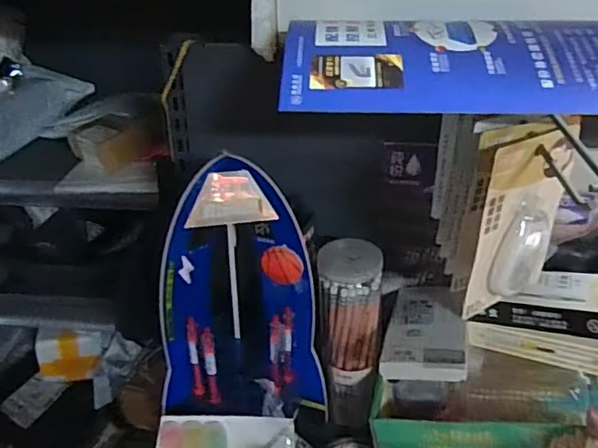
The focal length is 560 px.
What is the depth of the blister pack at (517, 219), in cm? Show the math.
Edges: (529, 122), (511, 295)
True size ~ 14.4 cm
Apparent size = sqrt((529 - 511)**2 + (295 - 122)**2) = 174 px
Distance from the camera = focal length * true size / apparent size = 560 * 14.4 / 174 = 46.3 cm
